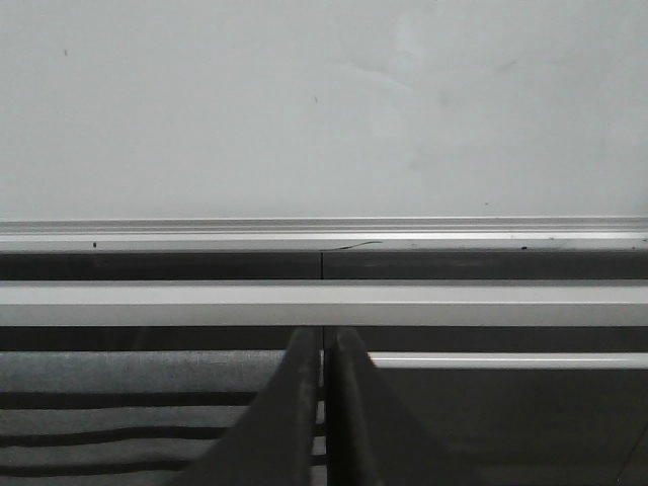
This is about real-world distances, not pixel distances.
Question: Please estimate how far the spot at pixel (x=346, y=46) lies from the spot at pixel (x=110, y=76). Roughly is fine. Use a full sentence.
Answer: The spot at pixel (x=110, y=76) lies at a distance from the spot at pixel (x=346, y=46) of about 10 centimetres.

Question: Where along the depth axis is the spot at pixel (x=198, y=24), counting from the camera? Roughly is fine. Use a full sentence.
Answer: The camera is separated from the spot at pixel (x=198, y=24) by 19 centimetres.

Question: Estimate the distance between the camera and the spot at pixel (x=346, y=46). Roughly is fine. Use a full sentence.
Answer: Relative to the camera, the spot at pixel (x=346, y=46) sits at a depth of 20 centimetres.

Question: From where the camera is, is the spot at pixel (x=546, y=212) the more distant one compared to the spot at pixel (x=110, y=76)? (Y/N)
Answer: Y

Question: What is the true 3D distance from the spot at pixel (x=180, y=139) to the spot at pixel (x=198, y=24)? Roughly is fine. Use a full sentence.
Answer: Between the spot at pixel (x=180, y=139) and the spot at pixel (x=198, y=24), the distance is 5 centimetres.

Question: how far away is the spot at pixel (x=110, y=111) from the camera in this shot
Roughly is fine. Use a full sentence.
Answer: The z-distance from the camera to the spot at pixel (x=110, y=111) is 22 centimetres.

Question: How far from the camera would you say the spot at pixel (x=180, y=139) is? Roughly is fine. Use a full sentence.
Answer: The spot at pixel (x=180, y=139) has a depth from the camera of 22 centimetres.

